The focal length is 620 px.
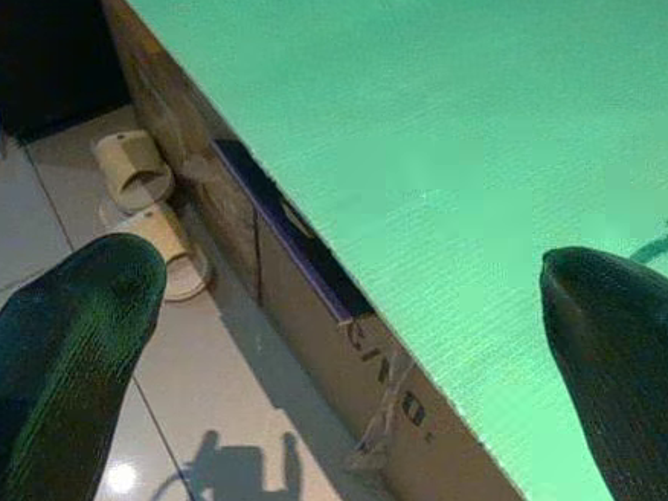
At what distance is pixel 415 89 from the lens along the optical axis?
315 mm

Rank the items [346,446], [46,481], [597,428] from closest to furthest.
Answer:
[46,481]
[597,428]
[346,446]

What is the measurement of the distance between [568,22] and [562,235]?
0.530 ft

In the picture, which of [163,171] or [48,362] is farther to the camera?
[163,171]

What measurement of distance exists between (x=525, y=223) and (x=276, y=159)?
0.11 metres

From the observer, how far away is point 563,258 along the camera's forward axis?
10.1 centimetres

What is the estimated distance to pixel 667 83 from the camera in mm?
334

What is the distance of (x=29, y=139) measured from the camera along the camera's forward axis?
102.3 cm

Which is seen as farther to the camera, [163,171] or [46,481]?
[163,171]

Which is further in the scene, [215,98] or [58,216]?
[58,216]

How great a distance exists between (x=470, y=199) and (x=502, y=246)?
0.03m

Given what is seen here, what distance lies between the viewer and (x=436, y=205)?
0.891 feet

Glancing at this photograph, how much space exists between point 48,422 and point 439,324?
0.19 metres

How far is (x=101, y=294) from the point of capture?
0.08 metres

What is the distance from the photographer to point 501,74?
1.076 ft

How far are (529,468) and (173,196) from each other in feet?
2.67

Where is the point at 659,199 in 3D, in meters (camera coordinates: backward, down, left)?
(-0.284, -0.023, -0.143)

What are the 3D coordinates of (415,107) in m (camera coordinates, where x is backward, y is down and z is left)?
(-0.307, -0.070, -0.040)

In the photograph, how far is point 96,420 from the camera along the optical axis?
0.08 meters

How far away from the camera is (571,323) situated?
9.5 centimetres

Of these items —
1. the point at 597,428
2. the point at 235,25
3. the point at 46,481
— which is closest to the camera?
the point at 46,481

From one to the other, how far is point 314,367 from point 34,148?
0.62m

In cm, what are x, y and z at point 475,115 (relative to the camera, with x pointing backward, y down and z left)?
(-30.7, -6.6, -6.8)
